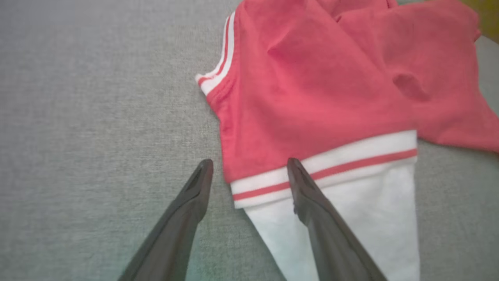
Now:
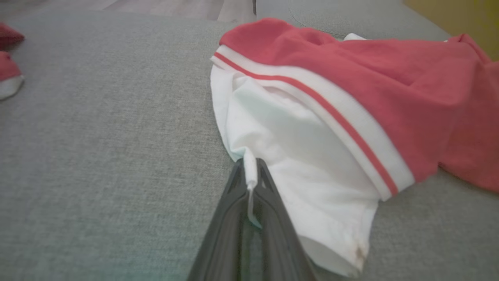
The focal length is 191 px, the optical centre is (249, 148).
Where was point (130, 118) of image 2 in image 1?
[45, 85]
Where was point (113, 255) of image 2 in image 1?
[43, 192]
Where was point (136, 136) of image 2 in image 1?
[52, 101]
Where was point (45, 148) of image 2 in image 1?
out of view
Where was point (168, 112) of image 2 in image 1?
[80, 76]
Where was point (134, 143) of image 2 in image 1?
[51, 107]
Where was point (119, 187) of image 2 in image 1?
[42, 144]
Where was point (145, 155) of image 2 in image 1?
[61, 117]
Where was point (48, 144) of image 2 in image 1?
out of view
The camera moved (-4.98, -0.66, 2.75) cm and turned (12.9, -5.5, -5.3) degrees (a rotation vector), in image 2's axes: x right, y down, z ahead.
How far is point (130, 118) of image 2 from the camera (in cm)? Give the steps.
Match in image 1: (45, 85)
Lens distortion: too large to triangulate
Depth ≈ 11.4 cm
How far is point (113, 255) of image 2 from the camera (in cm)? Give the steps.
Match in image 1: (43, 192)
Lens distortion: too large to triangulate
Depth ≈ 7.3 cm
